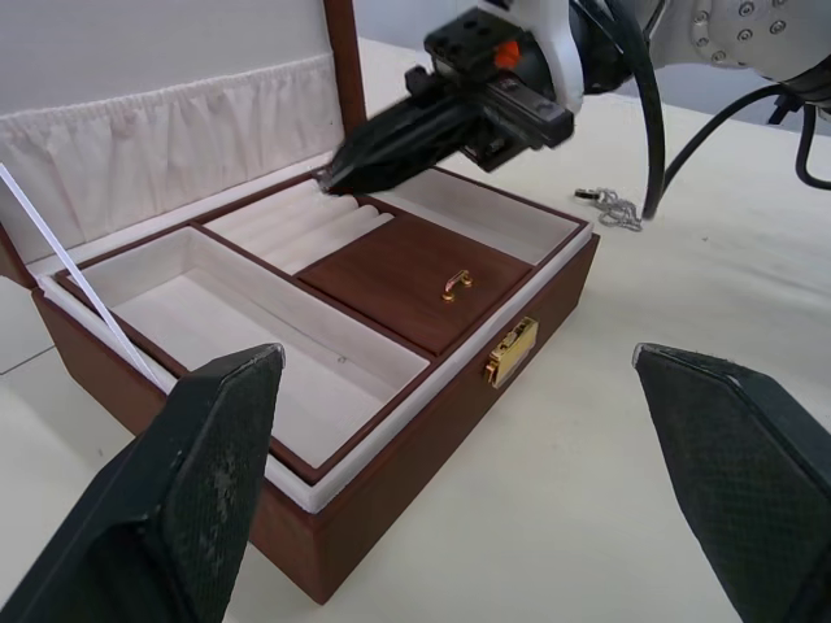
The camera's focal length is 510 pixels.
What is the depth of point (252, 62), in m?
0.29
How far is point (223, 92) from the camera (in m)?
0.28
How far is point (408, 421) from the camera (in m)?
0.18
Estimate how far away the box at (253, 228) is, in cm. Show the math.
Real size ≈ 22.6 cm
Endpoints: (113, 99), (471, 430)
Size in the image = √((471 − 113)² + (430 − 99)²) = 488 px
Depth = focal length × real size ÷ size in the image = 510 × 22.6 ÷ 488 = 23.6 cm
